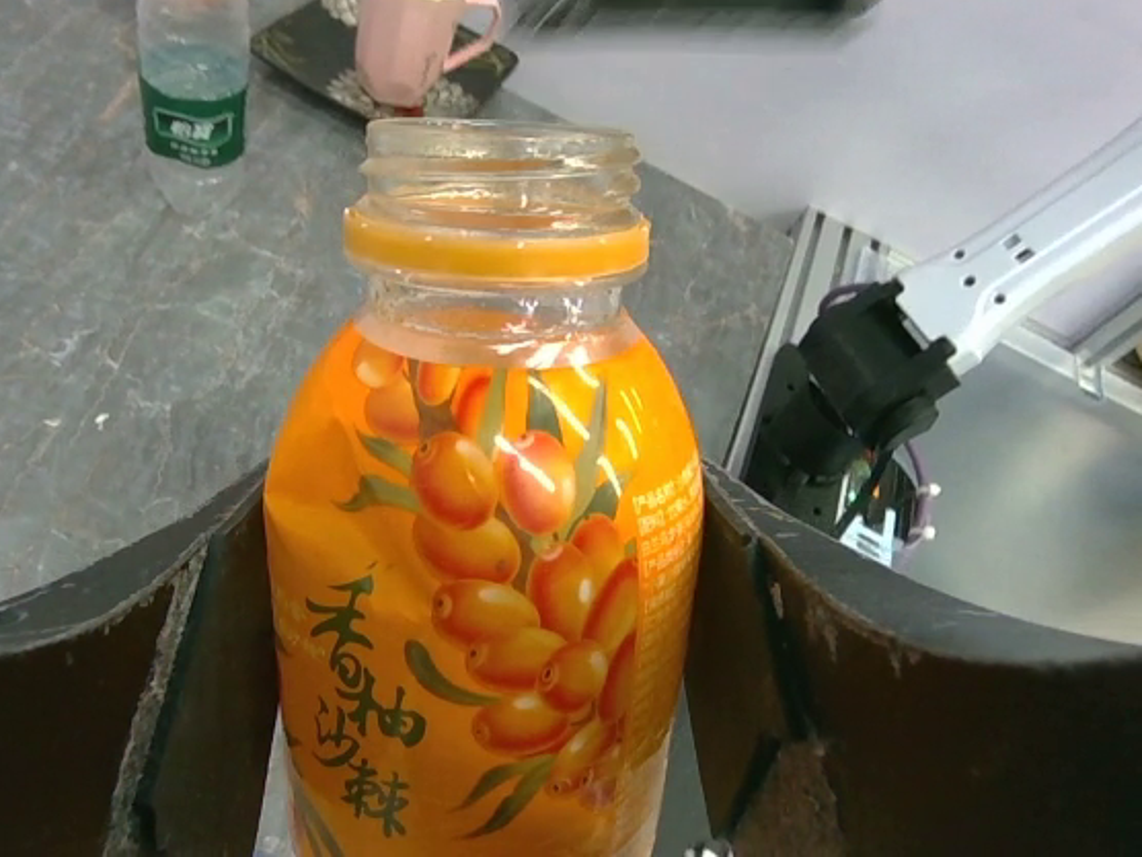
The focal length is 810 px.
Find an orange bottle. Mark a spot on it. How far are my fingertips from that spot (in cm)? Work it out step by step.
Where the fingertips would meet: at (487, 467), depth: about 14.9 cm
Orange bottle: at (487, 488), depth: about 9.2 cm
Forward = object depth - fingertip depth = 9.2 - 14.9 = -5.7 cm
Right of the fingertips: about 0.1 cm
Down from the fingertips: about -0.5 cm
Distance = sqrt(forward^2 + right^2 + down^2) = sqrt((-5.7)^2 + 0.1^2 + (-0.5)^2) = 5.7 cm
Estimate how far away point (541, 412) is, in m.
0.10
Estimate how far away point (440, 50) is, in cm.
66.5
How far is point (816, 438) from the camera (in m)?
0.54
